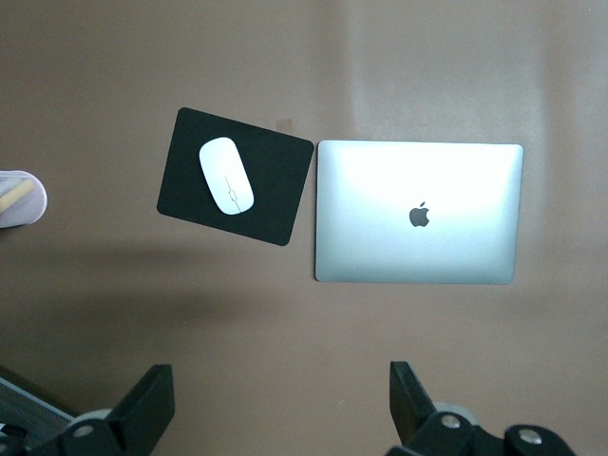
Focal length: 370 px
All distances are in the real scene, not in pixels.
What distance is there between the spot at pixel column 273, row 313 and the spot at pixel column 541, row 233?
0.429 meters.

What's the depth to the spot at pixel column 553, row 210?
0.553 meters.

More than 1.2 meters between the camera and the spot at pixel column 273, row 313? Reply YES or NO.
NO.

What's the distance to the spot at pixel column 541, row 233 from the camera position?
0.557 meters.

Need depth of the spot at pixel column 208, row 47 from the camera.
0.527 meters.

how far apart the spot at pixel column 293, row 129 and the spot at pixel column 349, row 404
0.439 meters.

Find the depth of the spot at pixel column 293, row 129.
0.540 meters.

